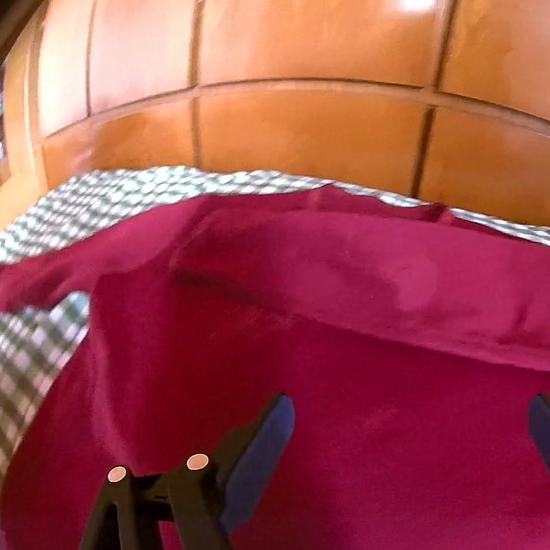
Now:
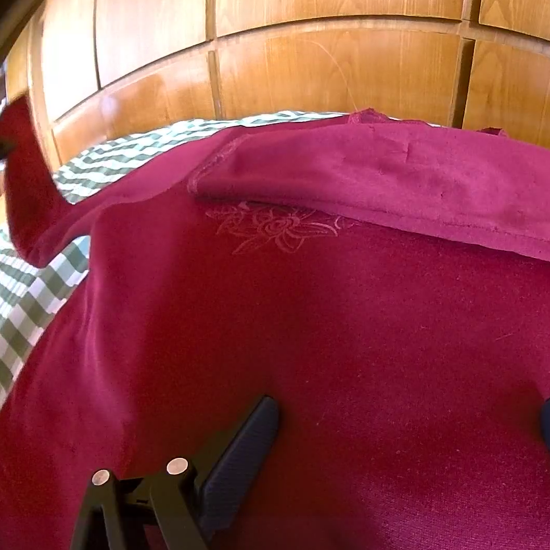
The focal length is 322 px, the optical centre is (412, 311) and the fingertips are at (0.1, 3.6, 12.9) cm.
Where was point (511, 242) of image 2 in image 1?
[426, 340]
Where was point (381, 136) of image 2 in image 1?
[331, 229]
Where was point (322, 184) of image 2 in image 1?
[278, 278]
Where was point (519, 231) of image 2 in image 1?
[434, 329]
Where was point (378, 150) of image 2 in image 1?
[327, 245]
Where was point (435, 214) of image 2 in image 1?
[368, 314]
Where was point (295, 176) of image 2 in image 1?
[256, 267]
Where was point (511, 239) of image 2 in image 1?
[425, 338]
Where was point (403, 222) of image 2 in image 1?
[341, 321]
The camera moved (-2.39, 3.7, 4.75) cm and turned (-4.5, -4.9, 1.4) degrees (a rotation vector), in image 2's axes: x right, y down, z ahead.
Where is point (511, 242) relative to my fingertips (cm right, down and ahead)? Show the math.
Match in image 1: (426, 340)
Lens distortion: small
Without the rotation = (426, 340) rotated by (4.5, 4.9, -1.4) degrees = (454, 314)
Shift in y = 314 − 242 = 72 px
Pixels from centre = 314 − 311 = 3 px
Depth = (focal length × move down − pixels from centre × move ahead) ÷ shift = (322 × 3.7 − 3 × 4.75) ÷ 72 = (1191.4 − 14.25) ÷ 72 = 1177.15 ÷ 72 = 16.3 cm
Right of the camera ≈ 5.3 cm
Down from the camera ≈ -3.7 cm
From the fingertips = (right, down, depth) − fingertips = (5.3, -3.7, 16.3) − (0.1, 3.6, 12.9) = (5.2, -7.3, 3.4) cm
Between the fingers? no
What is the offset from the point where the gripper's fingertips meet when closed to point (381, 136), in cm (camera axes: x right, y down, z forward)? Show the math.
Match in image 1: (331, 229)
Lens distortion: too large to triangulate
Estimated depth ≈ 20.5 cm
Right of the camera ≈ -2.2 cm
Down from the camera ≈ -12.5 cm
From the fingertips = (right, down, depth) − fingertips = (-2.2, -12.5, 20.5) − (0.1, 3.6, 12.9) = (-2.3, -16.1, 7.6) cm
Between the fingers? no
